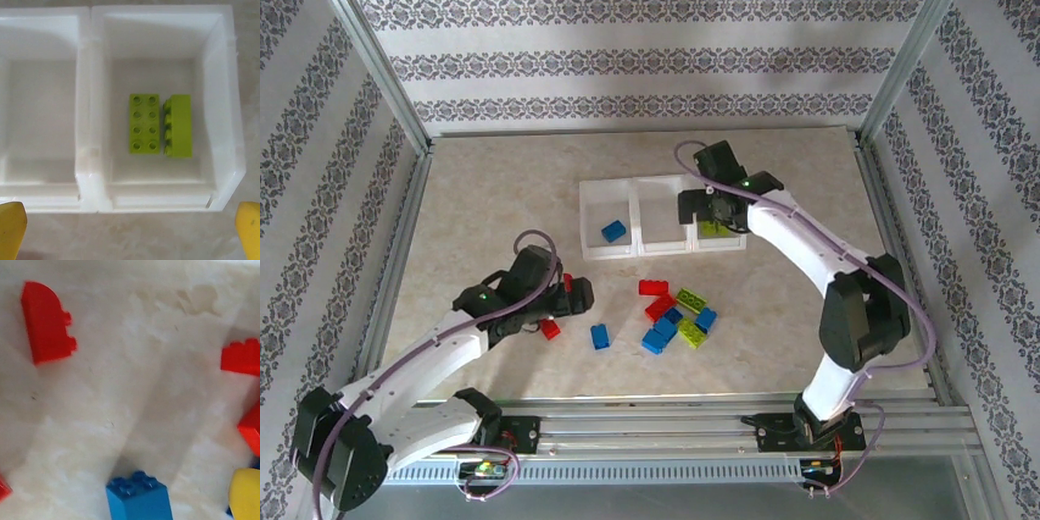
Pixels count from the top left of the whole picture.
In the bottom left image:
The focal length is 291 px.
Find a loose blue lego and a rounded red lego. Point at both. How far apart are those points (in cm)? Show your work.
Loose blue lego: pixel (142, 509), depth ≈ 17.8 cm
Rounded red lego: pixel (46, 332), depth ≈ 16.8 cm
Difference in the image plane ≈ 12.2 cm
Depth difference = 17.8 - 16.8 = 1.0 cm
Total distance = sqrt(difference in the image plane^2 + depth difference^2) = sqrt(12.2^2 + 1.0^2) = 12.2 cm
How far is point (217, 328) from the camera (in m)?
0.243
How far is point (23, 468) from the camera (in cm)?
18.9
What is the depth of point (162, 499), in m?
0.182
